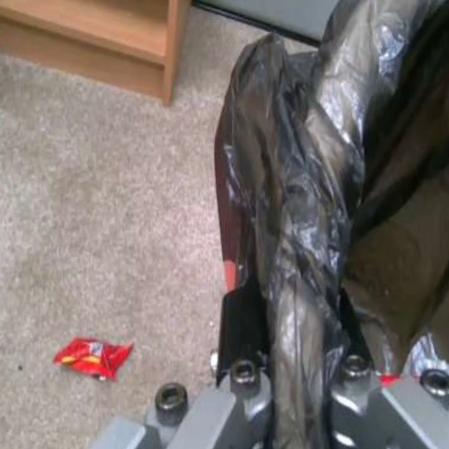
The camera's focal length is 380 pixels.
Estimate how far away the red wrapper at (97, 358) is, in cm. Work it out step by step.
Real size ≈ 7.6 cm
Opposite edges: (55, 354), (124, 361)
Size in the image = √((124 − 55)² + (361 − 354)²) = 69 px
Distance from the camera = focal length × real size / size in the image = 380 × 7.6 / 69 = 41.9 cm
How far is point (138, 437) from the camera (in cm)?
8.6
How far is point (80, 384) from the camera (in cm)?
42.1
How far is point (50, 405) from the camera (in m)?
0.403
